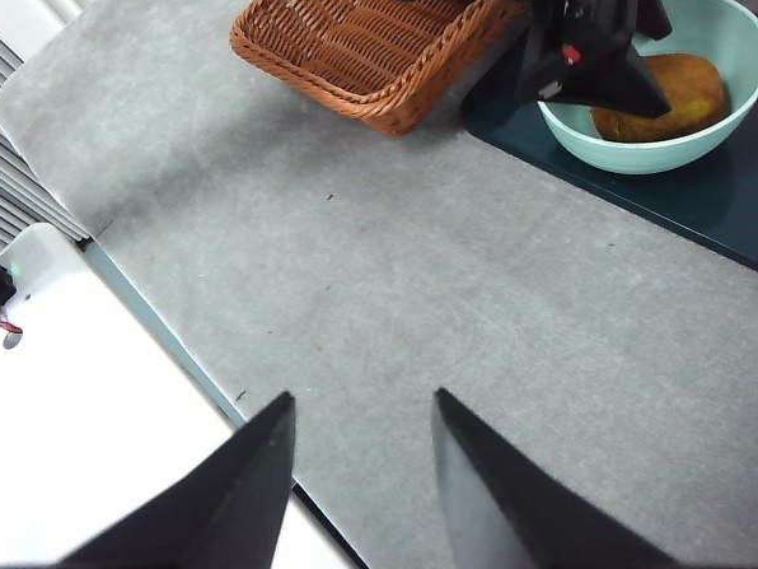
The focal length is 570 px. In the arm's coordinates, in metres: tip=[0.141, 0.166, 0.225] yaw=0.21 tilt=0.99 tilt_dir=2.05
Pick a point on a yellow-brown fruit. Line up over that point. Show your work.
Yellow-brown fruit: at (692, 88)
Going straight down, the gripper lands at: (513, 541)
Gap right in the picture ~ 0.132 m
Gap up in the picture ~ 0.210 m
Picture right, in the arm's axes = (cos(yaw), sin(yaw)) = (cos(0.21), sin(0.21)) = (0.978, 0.208)
Picture up, in the arm's axes = (-sin(yaw), cos(yaw)) = (-0.208, 0.978)
Move = gap right * picture right + gap up * picture up = 0.132 * (0.978, 0.208) + 0.210 * (-0.208, 0.978) = (0.085, 0.233) m
Goal = tip + move = (0.141, 0.166) + (0.085, 0.233) = (0.226, 0.399) m
Length of the move = sqrt(0.085**2 + 0.233**2) = 0.248 m
Lined up already (within 0.02 m)? 0.248 >= 0.02, so no
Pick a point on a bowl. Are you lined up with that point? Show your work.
Bowl: at (656, 158)
Going straight down, the gripper lands at: (513, 541)
Gap right in the picture ~ 0.105 m
Gap up in the picture ~ 0.173 m
Picture right, in the arm's axes = (cos(yaw), sin(yaw)) = (cos(0.21), sin(0.21)) = (0.978, 0.208)
Picture up, in the arm's axes = (-sin(yaw), cos(yaw)) = (-0.208, 0.978)
Move = gap right * picture right + gap up * picture up = 0.105 * (0.978, 0.208) + 0.173 * (-0.208, 0.978) = (0.067, 0.191) m
Goal = tip + move = (0.141, 0.166) + (0.067, 0.191) = (0.208, 0.357) m
Length of the move = sqrt(0.067**2 + 0.191**2) = 0.202 m
Lined up (within 0.02 m)? 0.202 >= 0.02, so no
